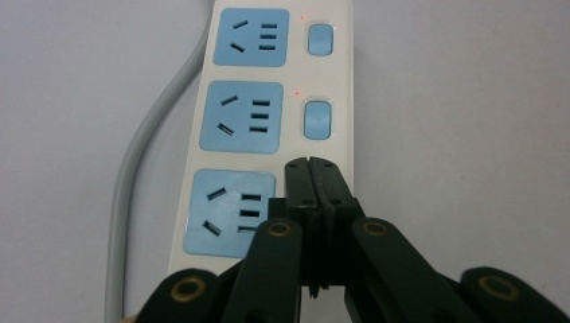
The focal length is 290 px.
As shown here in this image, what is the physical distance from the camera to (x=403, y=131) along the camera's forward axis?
0.513 feet

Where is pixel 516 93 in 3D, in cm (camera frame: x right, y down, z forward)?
(12.9, -3.8, 16.0)

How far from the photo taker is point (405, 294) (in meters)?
0.051

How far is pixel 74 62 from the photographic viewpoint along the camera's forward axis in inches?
7.00

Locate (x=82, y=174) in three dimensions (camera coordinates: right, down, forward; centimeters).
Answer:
(-10.9, 0.7, 15.6)

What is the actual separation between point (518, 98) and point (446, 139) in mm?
49

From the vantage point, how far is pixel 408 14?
18.0 cm

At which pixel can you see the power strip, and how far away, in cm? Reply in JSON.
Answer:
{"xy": [269, 101], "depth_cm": 13.2}

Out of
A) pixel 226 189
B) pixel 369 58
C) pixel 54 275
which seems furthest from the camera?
pixel 369 58

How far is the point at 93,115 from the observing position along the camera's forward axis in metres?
0.166

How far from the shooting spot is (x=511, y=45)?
0.170 m

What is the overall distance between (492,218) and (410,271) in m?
0.113

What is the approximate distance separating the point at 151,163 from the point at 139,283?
0.060 m

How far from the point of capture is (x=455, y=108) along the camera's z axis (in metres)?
0.159

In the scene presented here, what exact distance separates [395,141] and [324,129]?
0.163 ft

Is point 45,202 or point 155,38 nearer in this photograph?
point 45,202

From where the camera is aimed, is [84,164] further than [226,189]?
Yes

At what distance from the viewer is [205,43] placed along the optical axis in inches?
6.77
